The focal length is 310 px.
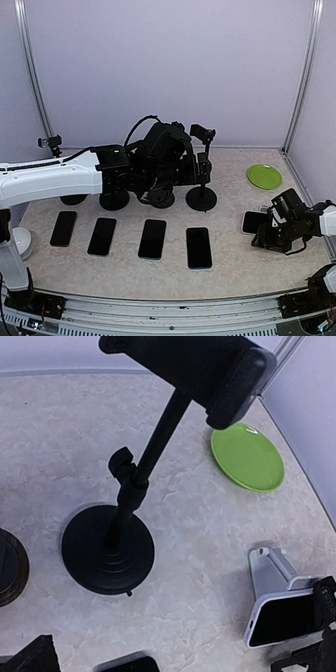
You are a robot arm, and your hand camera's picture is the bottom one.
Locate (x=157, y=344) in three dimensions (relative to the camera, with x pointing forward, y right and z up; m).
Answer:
(0.127, -0.005, 0.071)

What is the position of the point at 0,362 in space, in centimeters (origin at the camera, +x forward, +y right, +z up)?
(45.4, -29.7, 24.5)

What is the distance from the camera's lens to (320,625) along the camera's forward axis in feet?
1.09

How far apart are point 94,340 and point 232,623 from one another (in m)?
0.51

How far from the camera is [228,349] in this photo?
0.361 feet

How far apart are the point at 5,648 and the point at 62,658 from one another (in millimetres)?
63

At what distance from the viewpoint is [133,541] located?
1.211ft

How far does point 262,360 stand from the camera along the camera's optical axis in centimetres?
9.7

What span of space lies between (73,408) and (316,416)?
0.51m

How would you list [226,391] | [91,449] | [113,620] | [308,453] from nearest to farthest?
[226,391], [113,620], [91,449], [308,453]

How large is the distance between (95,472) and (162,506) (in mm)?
104

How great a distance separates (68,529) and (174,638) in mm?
179

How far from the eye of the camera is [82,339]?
48.3cm

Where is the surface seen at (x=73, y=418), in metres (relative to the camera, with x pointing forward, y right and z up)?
(0.454, -0.147, 0.131)

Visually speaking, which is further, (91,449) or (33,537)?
(91,449)

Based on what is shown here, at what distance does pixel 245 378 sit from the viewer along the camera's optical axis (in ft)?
0.33

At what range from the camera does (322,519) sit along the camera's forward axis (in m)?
0.54

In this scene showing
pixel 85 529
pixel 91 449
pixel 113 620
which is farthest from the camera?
pixel 91 449

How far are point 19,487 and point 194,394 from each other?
12.41 inches

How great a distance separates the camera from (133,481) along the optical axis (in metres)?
0.25

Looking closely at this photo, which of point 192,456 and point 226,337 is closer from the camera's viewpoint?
point 226,337

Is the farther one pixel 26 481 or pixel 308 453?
pixel 308 453

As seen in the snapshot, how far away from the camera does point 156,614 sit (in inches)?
13.86
